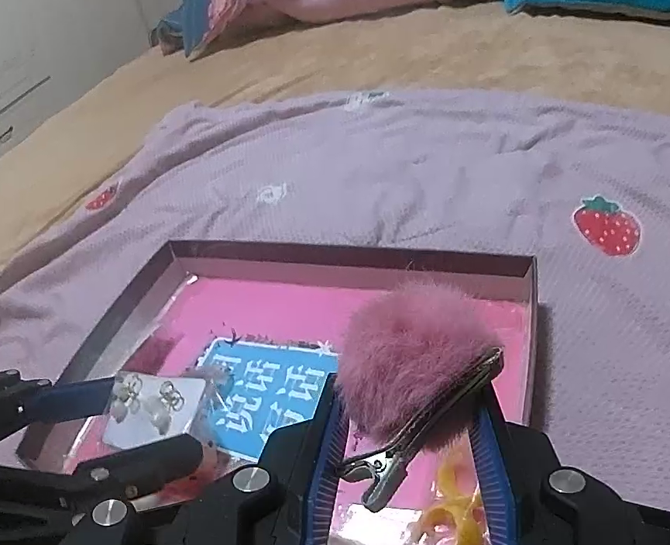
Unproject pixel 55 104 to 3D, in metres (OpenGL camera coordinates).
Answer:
(-1.529, 0.873, -2.112)

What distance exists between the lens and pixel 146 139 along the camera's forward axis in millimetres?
728

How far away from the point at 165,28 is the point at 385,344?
5.430 ft

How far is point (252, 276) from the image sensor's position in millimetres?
387

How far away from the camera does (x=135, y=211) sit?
51.6 centimetres

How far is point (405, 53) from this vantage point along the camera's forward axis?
78.4cm

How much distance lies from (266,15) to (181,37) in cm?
37.7

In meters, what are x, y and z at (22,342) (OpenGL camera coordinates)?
(-0.329, -0.070, -0.413)

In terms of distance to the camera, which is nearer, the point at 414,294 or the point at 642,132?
the point at 414,294

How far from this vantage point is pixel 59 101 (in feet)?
7.00

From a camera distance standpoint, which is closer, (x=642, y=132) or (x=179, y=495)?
(x=179, y=495)

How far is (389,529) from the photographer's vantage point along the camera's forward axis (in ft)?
0.69

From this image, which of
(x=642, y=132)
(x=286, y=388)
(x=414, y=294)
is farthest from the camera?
(x=642, y=132)

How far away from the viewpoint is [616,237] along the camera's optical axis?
315 millimetres

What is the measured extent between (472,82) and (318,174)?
303 millimetres

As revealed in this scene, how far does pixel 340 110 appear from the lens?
0.59 m

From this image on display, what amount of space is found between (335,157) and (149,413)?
1.180 ft

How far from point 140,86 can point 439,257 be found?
46.61 inches

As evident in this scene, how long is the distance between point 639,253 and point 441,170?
20.5 centimetres

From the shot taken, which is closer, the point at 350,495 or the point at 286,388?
the point at 350,495

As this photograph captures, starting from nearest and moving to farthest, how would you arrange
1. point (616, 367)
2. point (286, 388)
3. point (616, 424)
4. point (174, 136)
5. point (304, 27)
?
point (616, 424) < point (616, 367) < point (286, 388) < point (174, 136) < point (304, 27)

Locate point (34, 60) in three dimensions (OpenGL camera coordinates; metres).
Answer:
(-1.610, 1.071, -1.930)

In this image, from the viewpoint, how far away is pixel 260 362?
319mm
